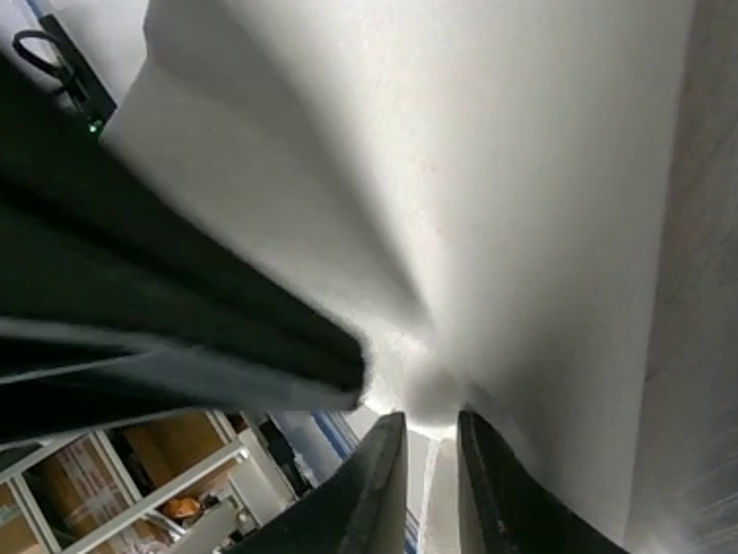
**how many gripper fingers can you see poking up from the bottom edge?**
there are two gripper fingers.

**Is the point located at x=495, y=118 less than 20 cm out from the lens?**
yes

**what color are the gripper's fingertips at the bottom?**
dark gray or black

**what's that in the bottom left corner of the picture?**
shelves with cardboard boxes

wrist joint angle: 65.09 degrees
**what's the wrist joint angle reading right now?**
the wrist joint angle reads 65.09 degrees.

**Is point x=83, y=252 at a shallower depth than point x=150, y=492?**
yes

